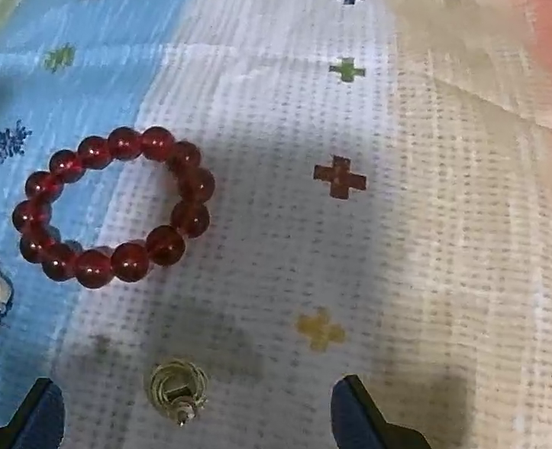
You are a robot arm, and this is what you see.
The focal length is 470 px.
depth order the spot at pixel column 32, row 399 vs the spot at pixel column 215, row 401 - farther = The spot at pixel column 215, row 401.
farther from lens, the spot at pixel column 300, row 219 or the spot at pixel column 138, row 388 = The spot at pixel column 300, row 219.
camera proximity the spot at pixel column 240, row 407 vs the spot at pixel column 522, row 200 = The spot at pixel column 240, row 407.
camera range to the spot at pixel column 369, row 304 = 0.154 m.
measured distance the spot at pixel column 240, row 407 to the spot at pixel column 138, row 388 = 0.033 m.
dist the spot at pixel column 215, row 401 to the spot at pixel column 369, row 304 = 0.059 m.
